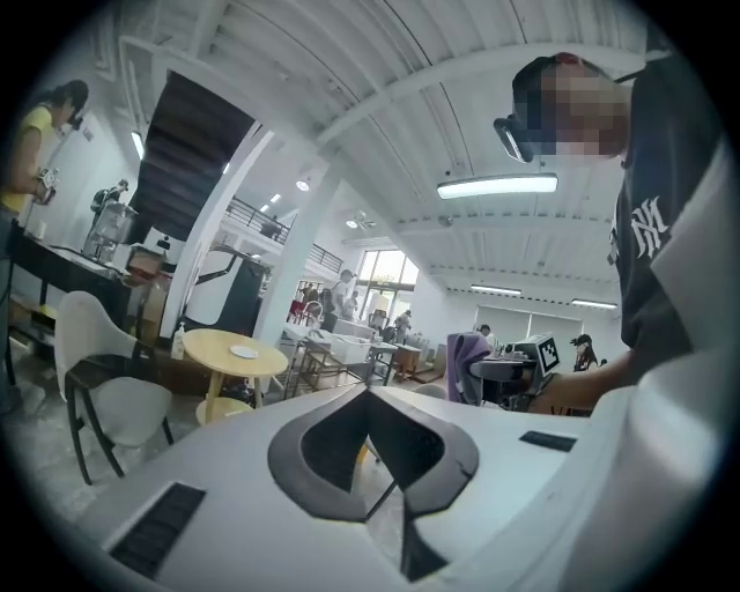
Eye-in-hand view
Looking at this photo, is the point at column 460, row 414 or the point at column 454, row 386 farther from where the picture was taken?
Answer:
The point at column 454, row 386, by depth.
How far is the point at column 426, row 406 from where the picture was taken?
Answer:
About 7.8 cm.
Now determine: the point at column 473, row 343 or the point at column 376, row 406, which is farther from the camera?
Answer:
That would be the point at column 473, row 343.
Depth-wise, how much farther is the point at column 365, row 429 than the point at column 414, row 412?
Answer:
It's 2.3 cm deeper.
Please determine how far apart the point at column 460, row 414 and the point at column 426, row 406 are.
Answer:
My estimate is 1.8 cm.
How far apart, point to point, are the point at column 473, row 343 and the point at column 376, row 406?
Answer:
Just about 23.0 cm.
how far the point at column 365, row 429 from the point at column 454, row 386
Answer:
Approximately 22.0 cm.
